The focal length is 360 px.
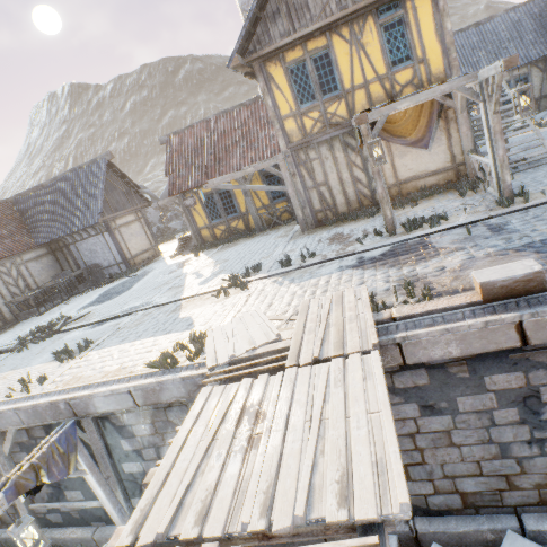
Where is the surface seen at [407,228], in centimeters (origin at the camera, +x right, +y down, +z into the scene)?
(334, -112, 883)

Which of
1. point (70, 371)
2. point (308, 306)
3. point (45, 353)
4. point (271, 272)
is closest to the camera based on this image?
point (308, 306)

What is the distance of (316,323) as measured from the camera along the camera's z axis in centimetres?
555

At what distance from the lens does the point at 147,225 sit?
21.6m

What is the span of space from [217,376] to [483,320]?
12.1 ft

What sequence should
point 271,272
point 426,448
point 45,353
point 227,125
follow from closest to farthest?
point 426,448 < point 271,272 < point 45,353 < point 227,125

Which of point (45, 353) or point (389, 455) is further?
point (45, 353)

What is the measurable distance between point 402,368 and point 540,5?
24654 mm

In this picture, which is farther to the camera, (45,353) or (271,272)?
(45,353)

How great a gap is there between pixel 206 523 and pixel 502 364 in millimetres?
4013

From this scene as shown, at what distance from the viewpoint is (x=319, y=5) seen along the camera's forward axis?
1060 centimetres

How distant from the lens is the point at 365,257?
833 centimetres

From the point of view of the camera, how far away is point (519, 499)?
493 centimetres

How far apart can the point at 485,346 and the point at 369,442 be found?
7.82 ft

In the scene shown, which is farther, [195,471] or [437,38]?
[437,38]

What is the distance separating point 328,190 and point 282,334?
8.16m

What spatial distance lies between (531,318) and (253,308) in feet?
16.7

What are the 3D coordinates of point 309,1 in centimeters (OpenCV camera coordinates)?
(108, -806, 1063)

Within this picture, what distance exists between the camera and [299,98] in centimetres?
1189

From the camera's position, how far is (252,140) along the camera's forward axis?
1650 centimetres

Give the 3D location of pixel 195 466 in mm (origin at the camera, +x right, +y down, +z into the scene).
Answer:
(-751, 1874, 3545)

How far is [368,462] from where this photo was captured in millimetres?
2873

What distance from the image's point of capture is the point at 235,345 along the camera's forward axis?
19.7 ft
